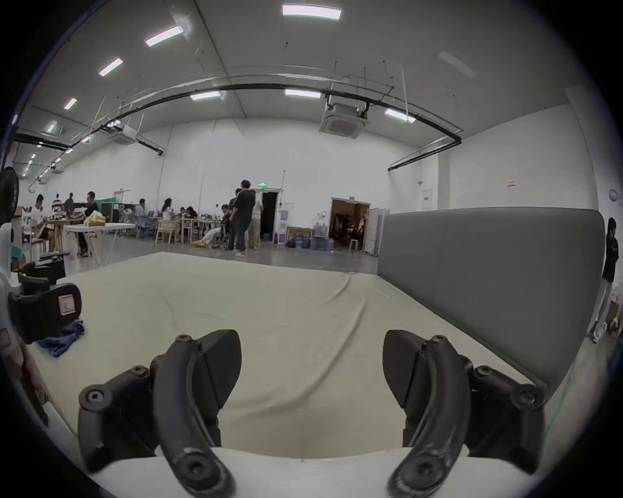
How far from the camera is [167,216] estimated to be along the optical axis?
417.2 cm

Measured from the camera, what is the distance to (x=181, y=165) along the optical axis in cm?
635.1

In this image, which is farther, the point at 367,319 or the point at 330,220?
the point at 330,220

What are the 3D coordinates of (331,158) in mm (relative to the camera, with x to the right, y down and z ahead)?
(823, -3740, 6960)

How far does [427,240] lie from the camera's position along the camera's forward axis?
0.861 m

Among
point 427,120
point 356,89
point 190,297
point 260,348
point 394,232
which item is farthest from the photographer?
point 356,89

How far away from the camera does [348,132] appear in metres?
3.949

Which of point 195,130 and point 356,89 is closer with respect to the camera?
point 356,89

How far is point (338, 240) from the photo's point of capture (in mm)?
7965

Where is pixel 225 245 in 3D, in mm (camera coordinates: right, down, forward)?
(-2388, -98, 4788)

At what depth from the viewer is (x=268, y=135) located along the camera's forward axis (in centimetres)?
661.3

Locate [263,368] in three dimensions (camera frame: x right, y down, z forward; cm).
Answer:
(-11.4, 28.5, 37.3)

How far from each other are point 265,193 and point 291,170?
1.404 meters

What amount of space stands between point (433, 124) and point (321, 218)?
16.843 ft

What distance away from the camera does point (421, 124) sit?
17.083 feet

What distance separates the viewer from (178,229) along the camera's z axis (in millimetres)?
4669

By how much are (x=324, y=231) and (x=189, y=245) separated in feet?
15.322

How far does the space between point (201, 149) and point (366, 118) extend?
6923 mm

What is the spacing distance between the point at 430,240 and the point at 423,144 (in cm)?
875.4

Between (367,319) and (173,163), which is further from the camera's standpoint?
(173,163)

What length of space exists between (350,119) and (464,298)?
417.1cm

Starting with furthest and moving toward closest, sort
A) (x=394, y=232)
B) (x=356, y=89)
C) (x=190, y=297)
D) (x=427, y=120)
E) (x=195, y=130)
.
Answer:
(x=195, y=130) > (x=356, y=89) > (x=427, y=120) > (x=394, y=232) > (x=190, y=297)

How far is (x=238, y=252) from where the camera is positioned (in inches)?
176.47
